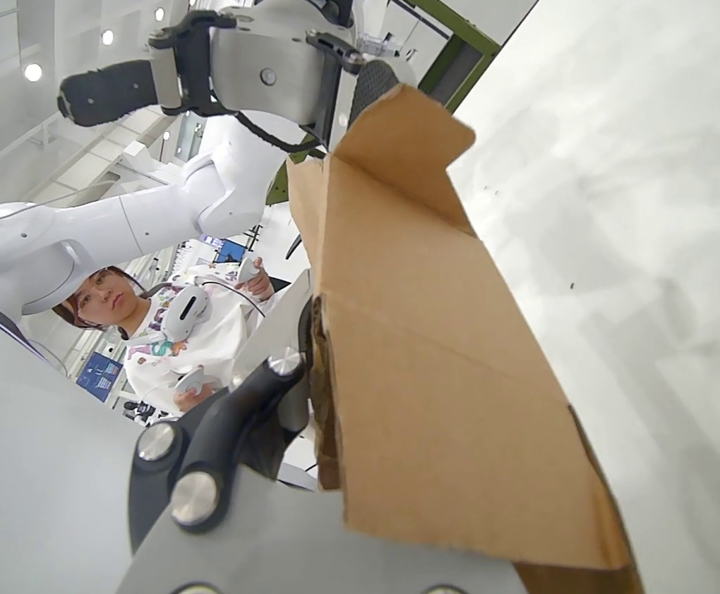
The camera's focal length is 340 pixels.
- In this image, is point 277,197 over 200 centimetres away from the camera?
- no
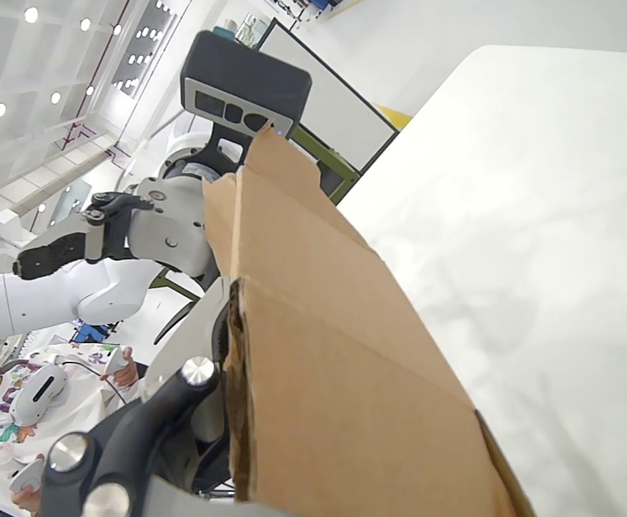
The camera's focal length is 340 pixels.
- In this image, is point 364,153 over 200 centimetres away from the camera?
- no
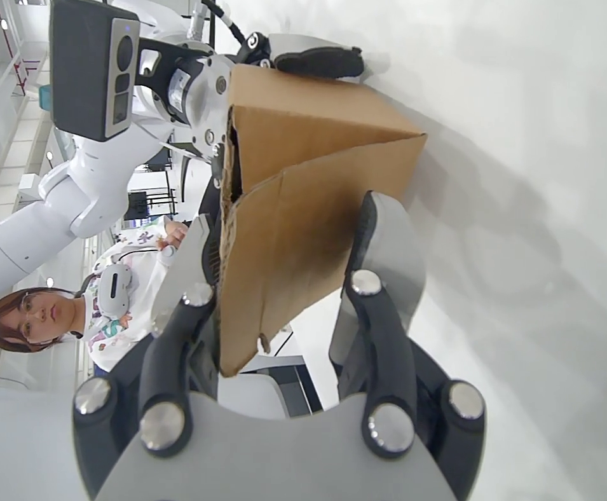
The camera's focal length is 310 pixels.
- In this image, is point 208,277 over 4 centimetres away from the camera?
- yes
